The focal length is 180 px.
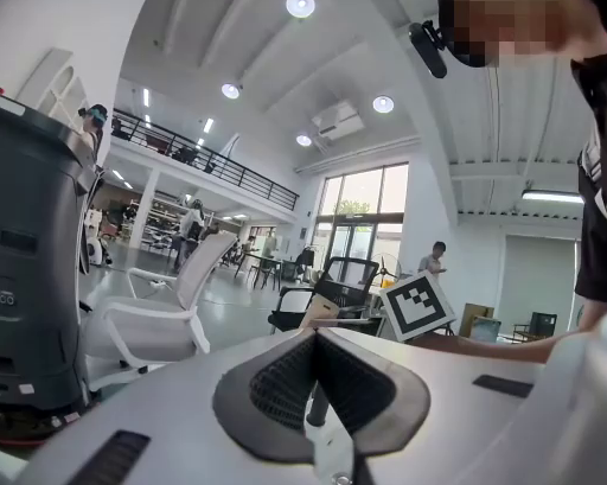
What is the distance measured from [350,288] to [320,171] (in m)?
6.14

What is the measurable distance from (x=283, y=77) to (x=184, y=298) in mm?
5724

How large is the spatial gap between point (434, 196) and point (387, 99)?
2650 mm

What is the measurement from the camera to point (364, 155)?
5.11m

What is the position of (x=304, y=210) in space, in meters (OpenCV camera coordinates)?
(0.014, -1.208, 6.681)

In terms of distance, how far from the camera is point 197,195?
507.7 centimetres

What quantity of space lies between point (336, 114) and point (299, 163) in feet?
9.64

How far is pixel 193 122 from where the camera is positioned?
14.728 ft

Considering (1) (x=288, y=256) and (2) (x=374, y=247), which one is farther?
(1) (x=288, y=256)

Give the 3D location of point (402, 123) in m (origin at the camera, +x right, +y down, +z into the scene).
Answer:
(2.717, -3.344, 4.031)

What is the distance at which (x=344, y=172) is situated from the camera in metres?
5.94

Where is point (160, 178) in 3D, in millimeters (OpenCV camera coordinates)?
(-3957, -1742, 4122)

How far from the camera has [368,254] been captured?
4894 millimetres

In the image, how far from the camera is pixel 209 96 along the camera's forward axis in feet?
13.77

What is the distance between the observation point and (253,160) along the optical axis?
19.345ft

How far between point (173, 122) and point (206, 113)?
1.04m

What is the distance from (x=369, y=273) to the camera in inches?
49.33

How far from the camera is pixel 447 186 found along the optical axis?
81.84 inches

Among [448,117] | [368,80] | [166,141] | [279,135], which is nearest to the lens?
[448,117]

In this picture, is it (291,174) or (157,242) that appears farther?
(291,174)

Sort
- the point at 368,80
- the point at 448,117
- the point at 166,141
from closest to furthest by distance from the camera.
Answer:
1. the point at 448,117
2. the point at 368,80
3. the point at 166,141

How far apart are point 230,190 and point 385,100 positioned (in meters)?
4.96

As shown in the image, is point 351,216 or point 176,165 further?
point 351,216
